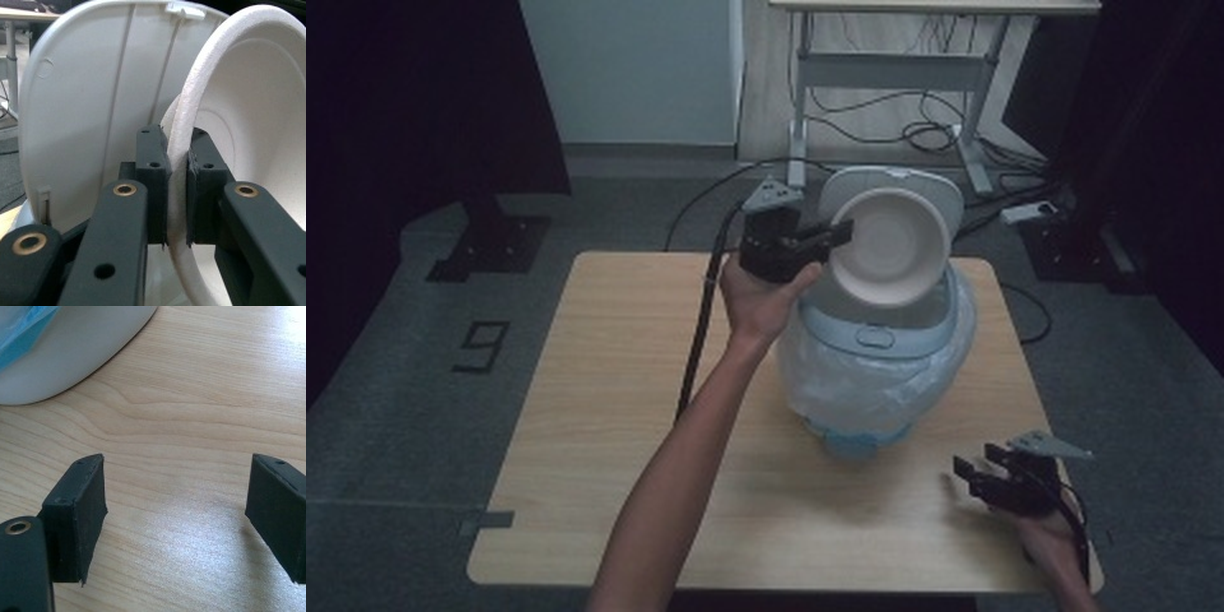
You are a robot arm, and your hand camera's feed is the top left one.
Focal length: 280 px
Between the bowl at (277, 128) and the point at (192, 30), the one that lies farther from the camera is the bowl at (277, 128).
Between the point at (166, 52) and the point at (4, 197), the one that lies farther from the camera is the point at (4, 197).
In the real scene, the point at (4, 197) and the bowl at (277, 128) are separated by 136.5 centimetres, point to point.
Along the camera's viewing axis, the point at (90, 23) is 11.6 centimetres out.
The depth of the point at (105, 151) is 15.4 centimetres.
